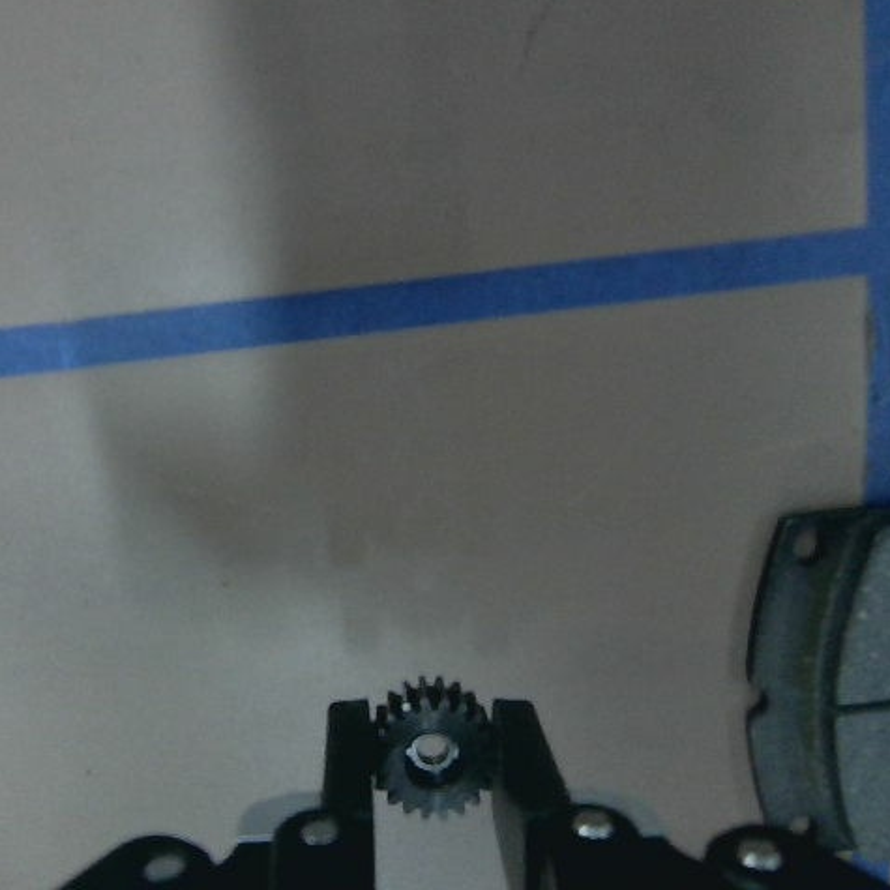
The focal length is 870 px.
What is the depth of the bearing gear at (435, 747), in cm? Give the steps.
Real span ≈ 2.2 cm
Endpoints: (433, 680), (437, 811)
Span in pixels = √((437 - 433)² + (811 - 680)²) = 131 px
Distance = focal length × real span / span in pixels = 870 × 2.2 / 131 = 14.6 cm
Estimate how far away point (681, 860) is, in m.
0.113
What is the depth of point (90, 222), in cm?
16.9
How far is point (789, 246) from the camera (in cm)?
17.7
